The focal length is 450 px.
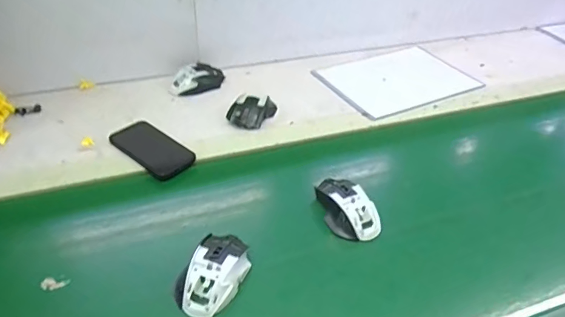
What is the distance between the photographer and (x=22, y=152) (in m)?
0.694

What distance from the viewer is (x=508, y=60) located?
40.64 inches

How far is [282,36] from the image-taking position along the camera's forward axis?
904 millimetres

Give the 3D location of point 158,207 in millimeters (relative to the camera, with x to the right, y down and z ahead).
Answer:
(-178, 71, 646)

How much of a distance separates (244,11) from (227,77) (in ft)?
0.443

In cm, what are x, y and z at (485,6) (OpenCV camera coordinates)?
(48.6, -36.3, 107.3)

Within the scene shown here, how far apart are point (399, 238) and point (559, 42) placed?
2.648ft

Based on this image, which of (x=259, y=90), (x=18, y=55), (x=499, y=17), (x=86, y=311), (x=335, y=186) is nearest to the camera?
(x=86, y=311)

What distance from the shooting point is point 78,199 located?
648 mm

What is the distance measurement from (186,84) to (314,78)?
261mm

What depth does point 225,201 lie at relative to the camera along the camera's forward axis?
680 millimetres

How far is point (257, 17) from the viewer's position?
0.857m

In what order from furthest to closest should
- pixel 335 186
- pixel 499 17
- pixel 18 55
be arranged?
pixel 499 17
pixel 18 55
pixel 335 186

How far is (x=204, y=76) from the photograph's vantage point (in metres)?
0.849

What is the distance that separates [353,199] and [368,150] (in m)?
0.222

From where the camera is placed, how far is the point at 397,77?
3.123 ft

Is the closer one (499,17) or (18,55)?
(18,55)

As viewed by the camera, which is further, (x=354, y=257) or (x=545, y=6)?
(x=545, y=6)

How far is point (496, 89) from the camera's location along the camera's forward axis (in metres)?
0.912

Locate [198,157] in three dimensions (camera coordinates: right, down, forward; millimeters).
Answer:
(-132, -1, 705)

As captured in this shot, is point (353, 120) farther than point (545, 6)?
No

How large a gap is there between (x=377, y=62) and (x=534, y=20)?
1.561ft

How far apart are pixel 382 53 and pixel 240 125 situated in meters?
0.428
